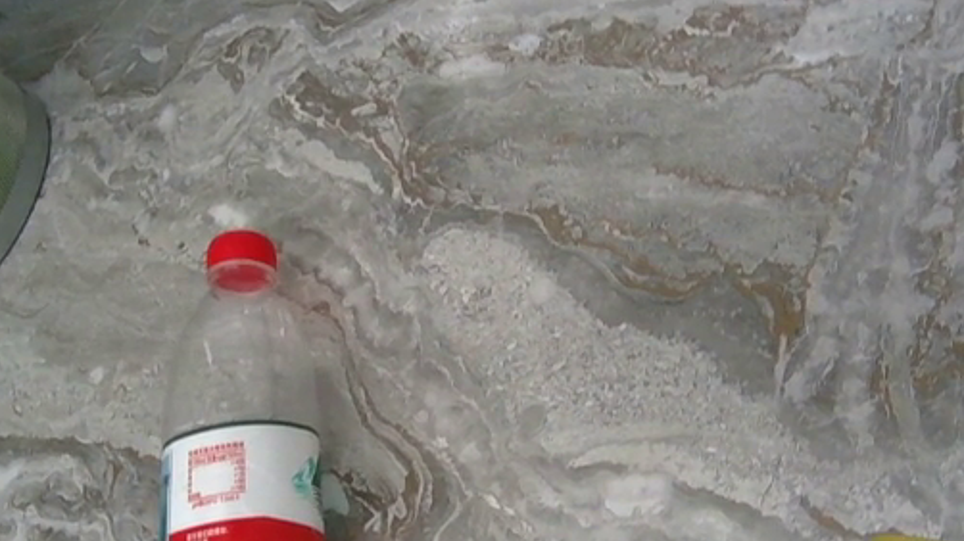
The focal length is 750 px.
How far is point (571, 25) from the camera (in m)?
0.364
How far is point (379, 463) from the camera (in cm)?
31.6
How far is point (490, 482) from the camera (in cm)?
29.2
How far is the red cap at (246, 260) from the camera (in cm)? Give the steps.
Real span ≈ 3.2 cm
Opposite edges: (206, 260), (277, 260)
Span in the image = 277 - 206 = 71 px
Distance = focal length · real span / span in the image = 750 · 3.2 / 71 = 33.8 cm
